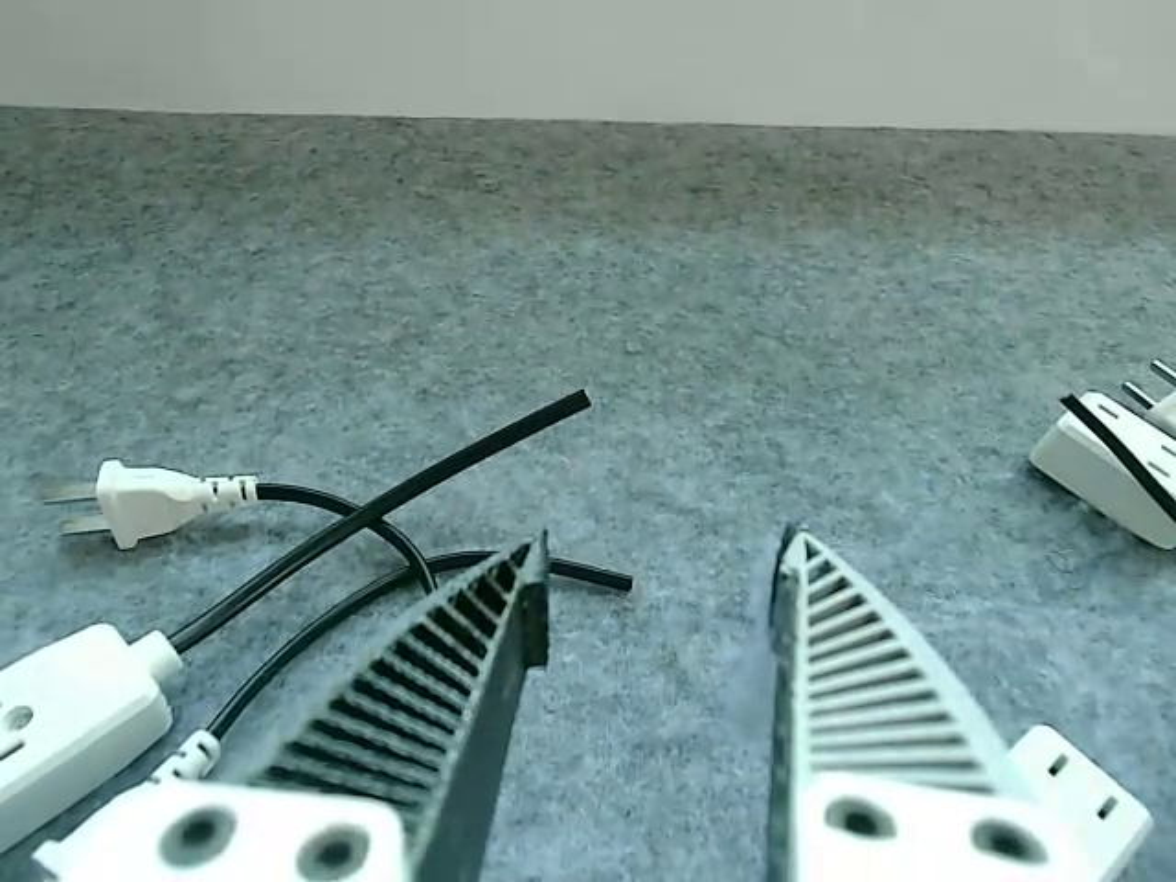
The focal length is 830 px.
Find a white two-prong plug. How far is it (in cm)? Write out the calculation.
Location: (144, 504)
Edges: (146, 536), (154, 469)
Apparent size = √((154 − 146)² + (536 − 469)²) = 67 px
Actual size ≈ 1.9 cm
Depth = focal length × actual size ÷ apparent size = 830 × 1.9 ÷ 67 = 23.5 cm
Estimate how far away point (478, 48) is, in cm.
40.3
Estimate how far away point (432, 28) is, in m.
0.394
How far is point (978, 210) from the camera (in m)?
0.413
